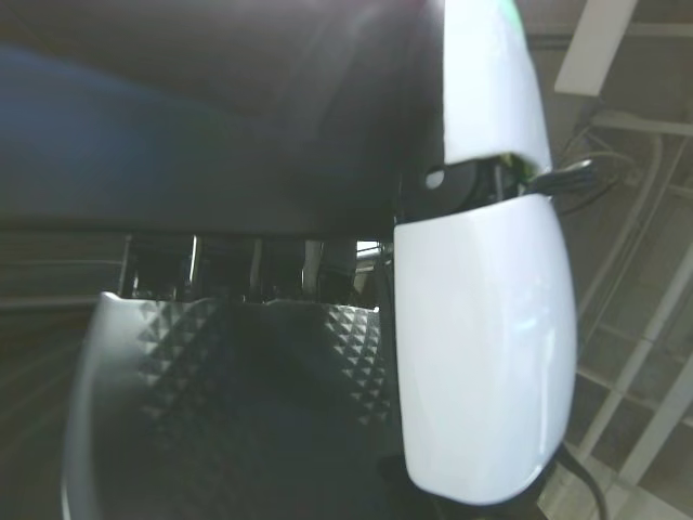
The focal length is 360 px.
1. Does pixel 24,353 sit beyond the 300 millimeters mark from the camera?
yes
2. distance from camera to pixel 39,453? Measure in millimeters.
approximately 406 millimeters
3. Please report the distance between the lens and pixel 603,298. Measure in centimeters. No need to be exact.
approximately 227 centimeters
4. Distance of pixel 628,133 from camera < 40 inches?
no
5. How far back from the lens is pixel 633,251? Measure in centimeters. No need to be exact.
approximately 212 centimeters
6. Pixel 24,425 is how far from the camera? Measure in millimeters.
approximately 411 millimeters
